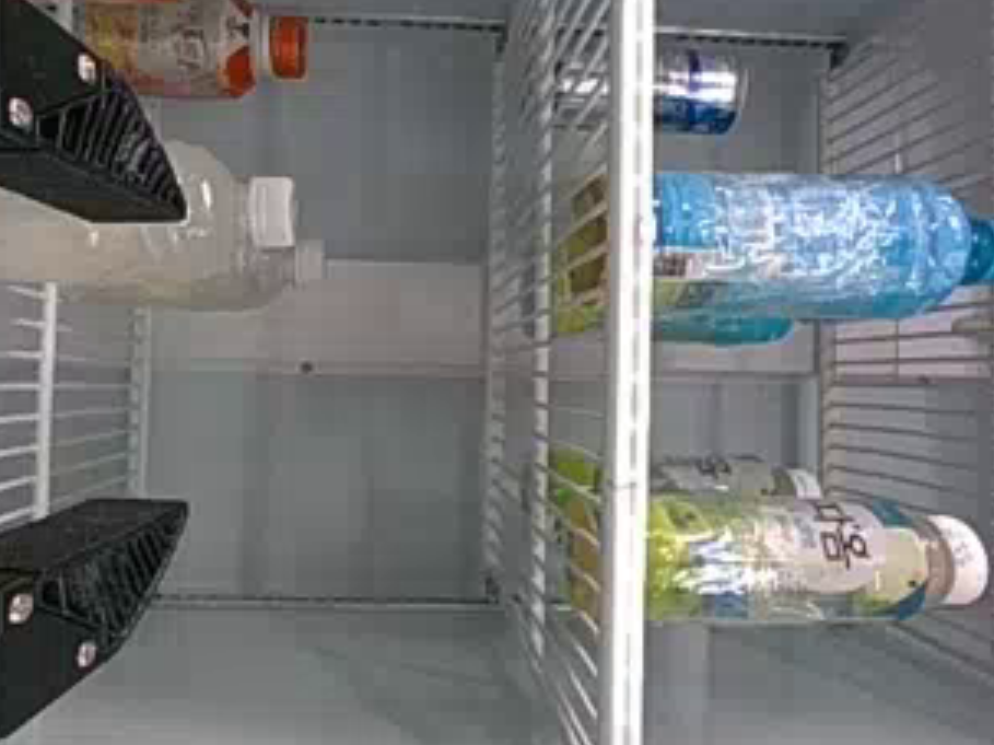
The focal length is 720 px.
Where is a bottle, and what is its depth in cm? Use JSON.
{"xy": [759, 562], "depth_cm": 30.0}
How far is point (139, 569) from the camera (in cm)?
15.0
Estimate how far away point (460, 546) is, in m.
0.58
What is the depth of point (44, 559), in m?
0.13
